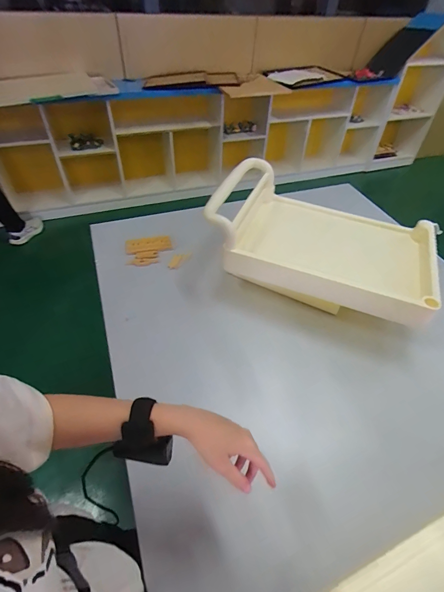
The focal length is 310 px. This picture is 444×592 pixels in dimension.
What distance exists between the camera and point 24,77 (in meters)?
2.067

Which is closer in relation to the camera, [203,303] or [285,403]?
[285,403]

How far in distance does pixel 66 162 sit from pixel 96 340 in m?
1.615

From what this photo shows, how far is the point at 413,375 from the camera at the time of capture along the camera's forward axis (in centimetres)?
67.6

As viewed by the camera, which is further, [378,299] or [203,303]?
[203,303]

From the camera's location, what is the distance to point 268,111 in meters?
2.357

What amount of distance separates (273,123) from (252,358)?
7.786 ft

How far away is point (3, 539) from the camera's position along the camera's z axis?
0.611ft

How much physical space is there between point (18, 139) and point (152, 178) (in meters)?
0.991

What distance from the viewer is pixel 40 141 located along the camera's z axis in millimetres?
2047

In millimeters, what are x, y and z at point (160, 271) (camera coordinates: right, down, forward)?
(-172, -69, 876)

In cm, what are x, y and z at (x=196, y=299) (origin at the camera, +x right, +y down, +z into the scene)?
(-6.6, 1.0, 82.6)

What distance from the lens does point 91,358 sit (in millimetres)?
1333

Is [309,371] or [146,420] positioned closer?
[146,420]

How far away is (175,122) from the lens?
2503 millimetres

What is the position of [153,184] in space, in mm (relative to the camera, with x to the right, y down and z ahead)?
(-578, -944, 2644)

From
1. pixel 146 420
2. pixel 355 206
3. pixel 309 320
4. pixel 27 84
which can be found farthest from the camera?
pixel 27 84

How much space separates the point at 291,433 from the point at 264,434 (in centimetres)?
5.4

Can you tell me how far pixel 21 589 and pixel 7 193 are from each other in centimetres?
254.3

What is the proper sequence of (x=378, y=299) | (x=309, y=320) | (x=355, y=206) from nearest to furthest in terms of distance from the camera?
(x=378, y=299) → (x=309, y=320) → (x=355, y=206)

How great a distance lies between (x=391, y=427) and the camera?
1.988ft

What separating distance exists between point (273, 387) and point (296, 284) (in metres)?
0.238

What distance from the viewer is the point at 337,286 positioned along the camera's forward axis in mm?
681
